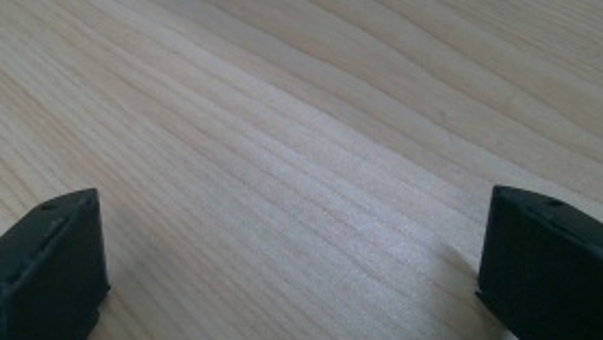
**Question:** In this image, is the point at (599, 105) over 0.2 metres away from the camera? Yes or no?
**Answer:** no

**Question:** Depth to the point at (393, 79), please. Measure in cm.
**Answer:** approximately 13.2 centimetres

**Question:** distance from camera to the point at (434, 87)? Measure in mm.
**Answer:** approximately 131 millimetres

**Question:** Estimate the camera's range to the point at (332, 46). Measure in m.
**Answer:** approximately 0.136 metres

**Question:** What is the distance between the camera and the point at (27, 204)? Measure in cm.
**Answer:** approximately 10.3 centimetres

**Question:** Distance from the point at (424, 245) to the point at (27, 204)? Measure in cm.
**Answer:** approximately 9.1 centimetres

